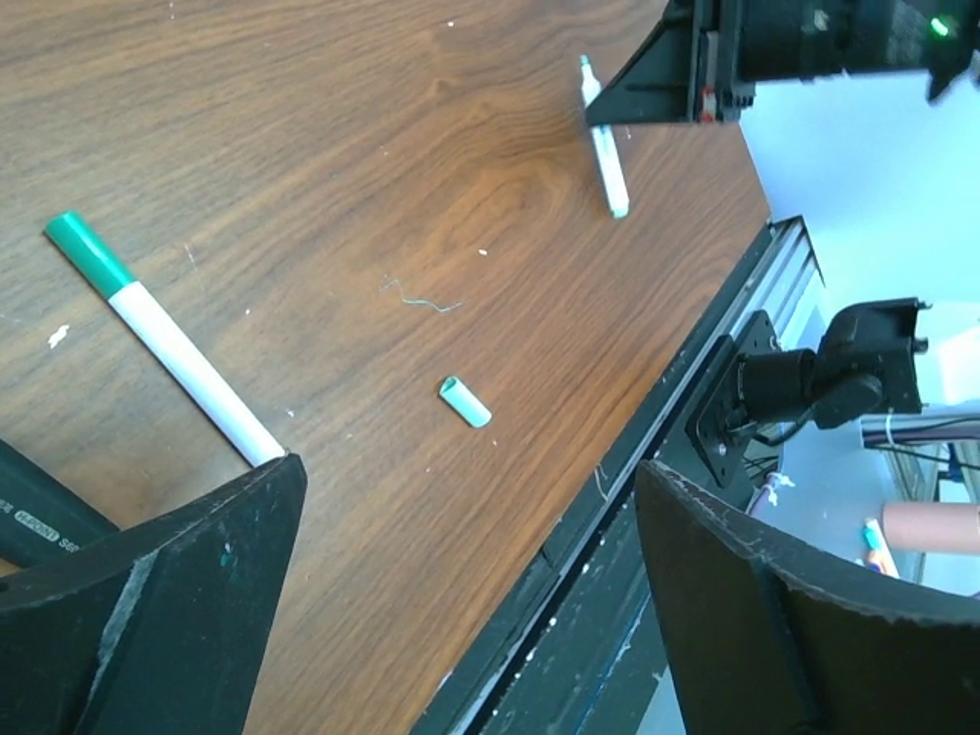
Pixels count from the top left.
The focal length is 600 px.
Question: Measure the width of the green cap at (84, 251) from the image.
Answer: Around 0.5 inches.

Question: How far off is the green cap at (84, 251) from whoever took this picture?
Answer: Around 8.1 inches.

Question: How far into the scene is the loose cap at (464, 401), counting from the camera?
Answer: Around 12.6 inches.

